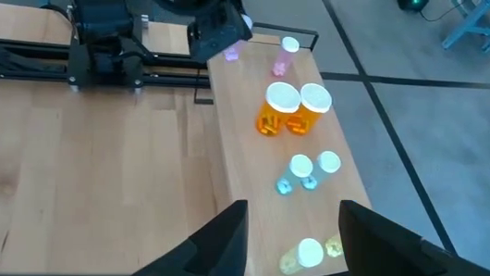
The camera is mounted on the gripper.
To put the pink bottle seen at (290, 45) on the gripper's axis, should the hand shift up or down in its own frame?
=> up
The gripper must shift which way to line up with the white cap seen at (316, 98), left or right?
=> right
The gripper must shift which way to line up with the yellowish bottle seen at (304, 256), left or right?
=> right
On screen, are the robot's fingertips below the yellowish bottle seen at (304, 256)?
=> no
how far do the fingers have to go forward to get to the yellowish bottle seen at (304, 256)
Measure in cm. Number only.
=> 14.5
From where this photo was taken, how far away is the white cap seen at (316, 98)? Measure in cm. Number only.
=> 40.4
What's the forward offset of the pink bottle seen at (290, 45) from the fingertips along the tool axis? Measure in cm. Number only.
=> 39.2
